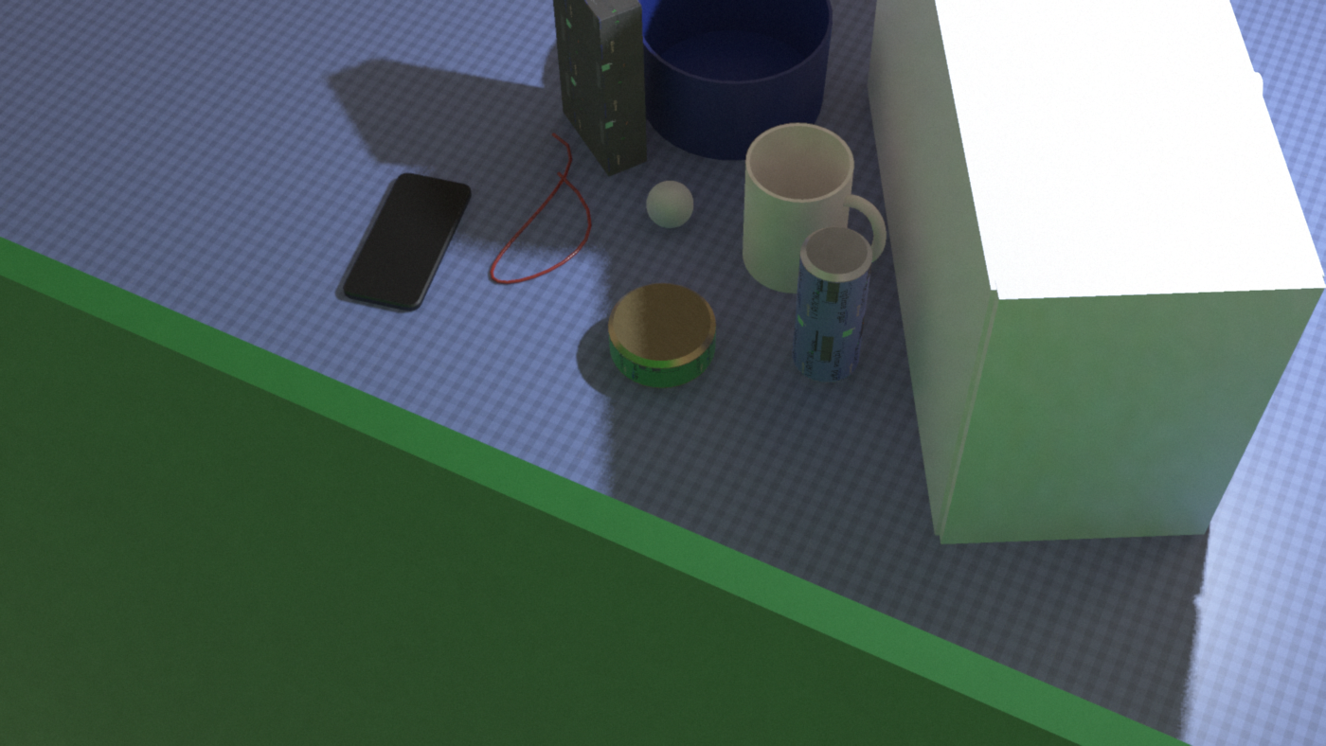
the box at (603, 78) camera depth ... 135 centimetres
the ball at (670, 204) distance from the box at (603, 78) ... 12 centimetres
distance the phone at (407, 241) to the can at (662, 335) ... 25 centimetres
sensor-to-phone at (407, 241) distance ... 139 centimetres
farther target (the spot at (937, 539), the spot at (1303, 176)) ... the spot at (1303, 176)
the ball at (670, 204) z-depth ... 138 centimetres
